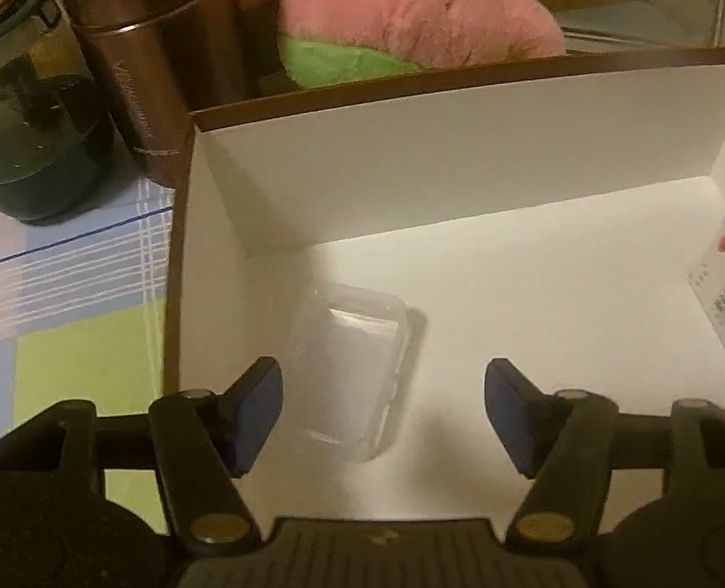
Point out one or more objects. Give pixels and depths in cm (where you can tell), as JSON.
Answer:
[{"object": "small clear plastic case", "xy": [354, 369]}, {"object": "brown metal canister", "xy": [146, 16], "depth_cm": 28.1}]

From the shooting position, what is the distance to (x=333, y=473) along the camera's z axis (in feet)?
0.89

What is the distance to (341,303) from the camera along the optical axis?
32.4 cm

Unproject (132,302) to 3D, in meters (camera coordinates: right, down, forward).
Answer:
(-0.148, 0.008, 0.338)

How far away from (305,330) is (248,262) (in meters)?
0.06

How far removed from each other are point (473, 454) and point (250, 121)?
20.0 centimetres

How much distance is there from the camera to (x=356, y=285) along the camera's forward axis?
1.080 feet

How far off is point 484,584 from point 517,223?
0.31 metres

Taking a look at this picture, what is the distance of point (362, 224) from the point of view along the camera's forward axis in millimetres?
339

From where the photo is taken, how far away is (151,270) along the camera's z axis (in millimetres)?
351

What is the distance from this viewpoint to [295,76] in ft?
1.21

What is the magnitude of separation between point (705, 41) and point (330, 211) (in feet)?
1.21

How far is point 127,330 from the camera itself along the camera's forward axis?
1.072ft

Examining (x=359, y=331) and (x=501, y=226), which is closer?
(x=359, y=331)

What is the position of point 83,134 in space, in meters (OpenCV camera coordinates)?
(-0.201, -0.109, 0.353)

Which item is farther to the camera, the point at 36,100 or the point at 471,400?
the point at 36,100

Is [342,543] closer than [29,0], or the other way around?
[342,543]

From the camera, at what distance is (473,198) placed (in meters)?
0.34
